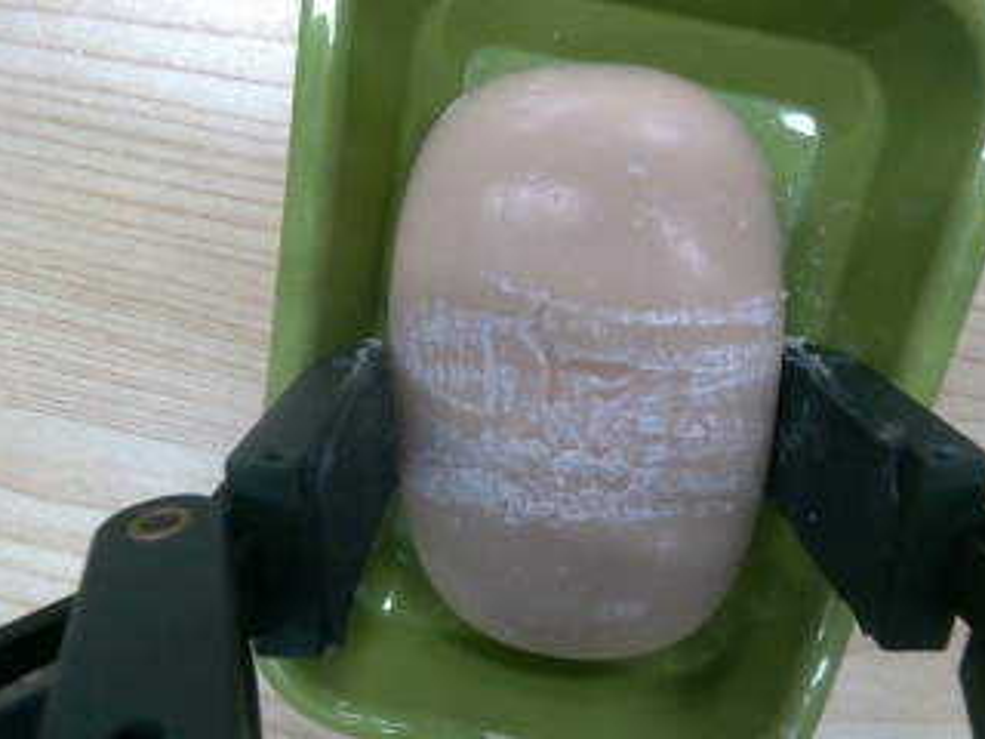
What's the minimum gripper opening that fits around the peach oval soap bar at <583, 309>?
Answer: Looks like 4.7 centimeters.
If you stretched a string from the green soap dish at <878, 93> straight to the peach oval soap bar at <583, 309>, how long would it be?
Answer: Around 5.9 centimeters.
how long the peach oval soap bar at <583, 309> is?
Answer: 7.3 centimeters.
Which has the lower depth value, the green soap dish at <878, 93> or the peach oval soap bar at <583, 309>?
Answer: The peach oval soap bar, by the look of it.
